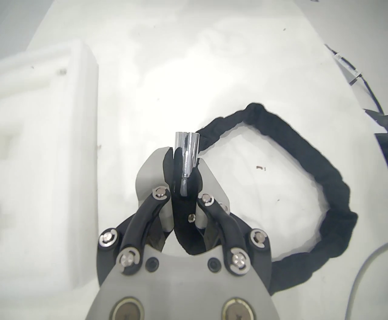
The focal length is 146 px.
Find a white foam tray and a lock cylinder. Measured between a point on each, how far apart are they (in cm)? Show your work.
White foam tray: pixel (45, 151), depth ~ 15.1 cm
Lock cylinder: pixel (187, 151), depth ~ 11.2 cm
Gap in the image plane ~ 15.5 cm
Depth gap = 15.1 - 11.2 = 3.9 cm
Straight-line distance = sqrt(gap in the image plane**2 + depth gap**2) = sqrt(15.5**2 + 3.9**2) = 16.0 cm
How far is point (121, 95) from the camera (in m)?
0.215
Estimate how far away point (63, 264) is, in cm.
11.2
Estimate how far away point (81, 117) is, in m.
0.165
